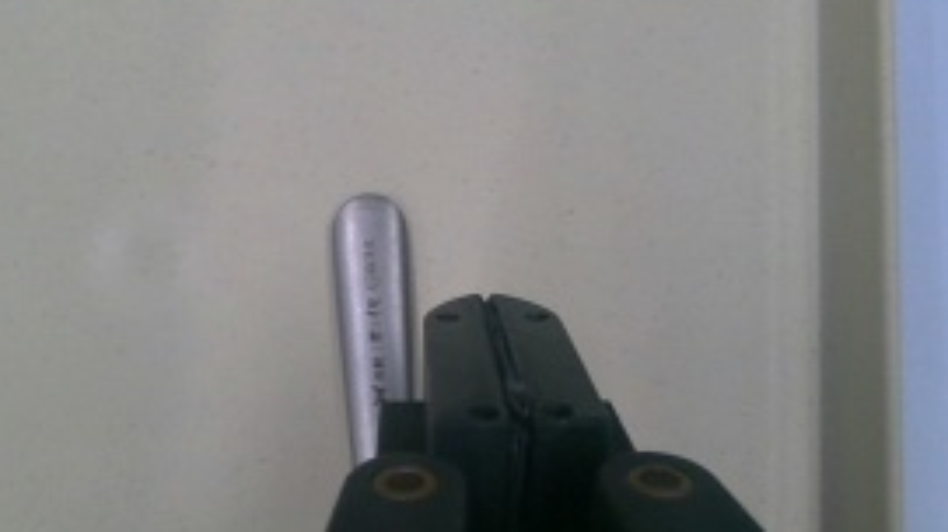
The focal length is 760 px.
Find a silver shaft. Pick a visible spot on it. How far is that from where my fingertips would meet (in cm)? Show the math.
Where the fingertips would meet: pixel (478, 355), depth ≈ 11.2 cm
Silver shaft: pixel (372, 246), depth ≈ 14.3 cm
Forward = object depth - fingertip depth = 14.3 - 11.2 = 3.1 cm
Right of the fingertips ≈ -1.7 cm
Down from the fingertips ≈ -1.9 cm
Distance = sqrt(forward^2 + right^2 + down^2) = sqrt(3.1^2 + (-1.7)^2 + (-1.9)^2) = 4.0 cm
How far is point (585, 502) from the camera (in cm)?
7.4
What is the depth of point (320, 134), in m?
0.15
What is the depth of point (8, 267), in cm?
14.0
